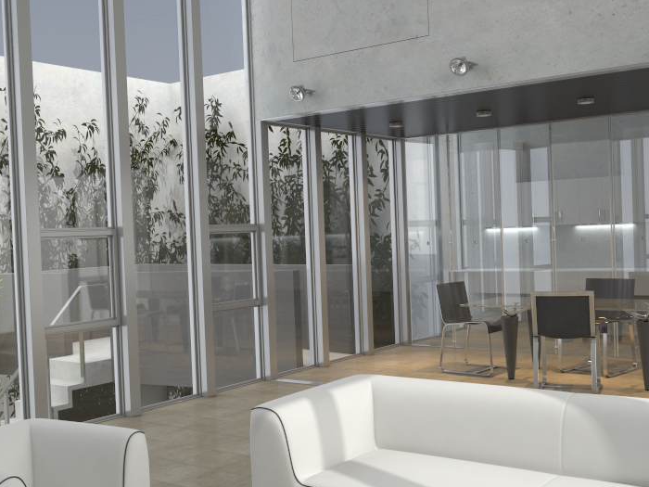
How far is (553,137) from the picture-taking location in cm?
941

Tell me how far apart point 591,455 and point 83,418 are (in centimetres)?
450

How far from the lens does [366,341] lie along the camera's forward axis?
32.7 ft

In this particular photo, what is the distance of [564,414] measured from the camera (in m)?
3.76

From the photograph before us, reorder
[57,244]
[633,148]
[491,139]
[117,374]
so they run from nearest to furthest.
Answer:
[57,244]
[117,374]
[633,148]
[491,139]

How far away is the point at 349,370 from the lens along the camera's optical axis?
8.94 metres

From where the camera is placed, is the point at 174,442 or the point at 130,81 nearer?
the point at 174,442

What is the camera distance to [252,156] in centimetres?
851

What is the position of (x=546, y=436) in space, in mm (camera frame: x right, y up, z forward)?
(1027, -892, 3779)

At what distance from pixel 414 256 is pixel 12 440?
750 centimetres

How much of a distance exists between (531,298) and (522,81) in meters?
1.91

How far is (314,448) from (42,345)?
3.23 m

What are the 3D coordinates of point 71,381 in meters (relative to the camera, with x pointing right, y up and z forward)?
(-2.05, -1.12, 6.71)

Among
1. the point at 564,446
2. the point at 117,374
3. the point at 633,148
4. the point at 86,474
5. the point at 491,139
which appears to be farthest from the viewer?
the point at 491,139

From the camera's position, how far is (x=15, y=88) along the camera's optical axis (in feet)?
20.7

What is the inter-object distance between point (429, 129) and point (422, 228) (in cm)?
138

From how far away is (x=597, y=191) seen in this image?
917cm

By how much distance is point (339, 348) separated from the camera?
9.68 metres

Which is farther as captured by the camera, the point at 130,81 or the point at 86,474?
the point at 130,81

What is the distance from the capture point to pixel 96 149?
6.96 m

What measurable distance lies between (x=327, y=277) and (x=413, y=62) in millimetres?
3051

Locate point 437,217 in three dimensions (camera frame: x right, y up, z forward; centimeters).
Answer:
(142, 33, 1037)
